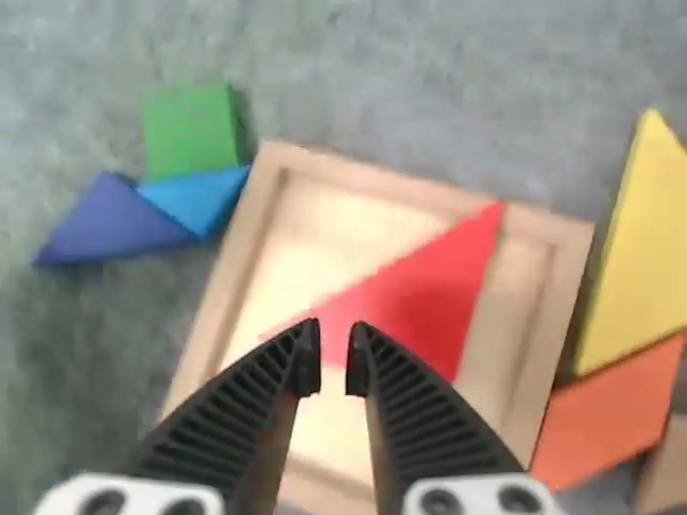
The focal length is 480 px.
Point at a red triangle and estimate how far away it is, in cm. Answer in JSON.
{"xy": [413, 295], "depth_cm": 16.5}
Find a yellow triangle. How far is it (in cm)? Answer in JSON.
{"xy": [634, 268], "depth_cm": 15.6}
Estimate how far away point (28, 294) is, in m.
0.193
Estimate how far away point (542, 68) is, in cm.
17.9
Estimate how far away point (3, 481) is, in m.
0.184
